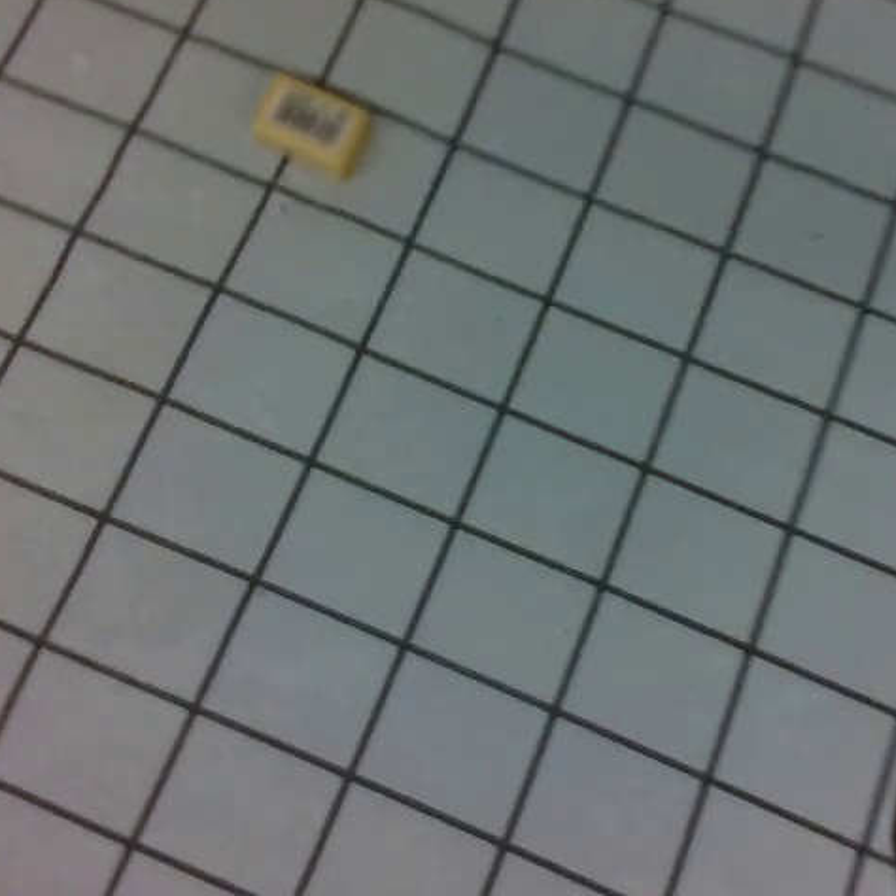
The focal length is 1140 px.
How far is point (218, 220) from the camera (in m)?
0.389
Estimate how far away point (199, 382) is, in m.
0.376
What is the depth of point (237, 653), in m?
0.358
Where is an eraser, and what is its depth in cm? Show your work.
Pixel: (303, 120)
Opposite edges: (261, 101), (362, 148)
Span in the image = sqrt((362 - 261)^2 + (148 - 101)^2) = 111 px
Real span: about 3.8 cm
Depth = focal length * real span / span in the image = 1140 * 3.8 / 111 = 39.0 cm
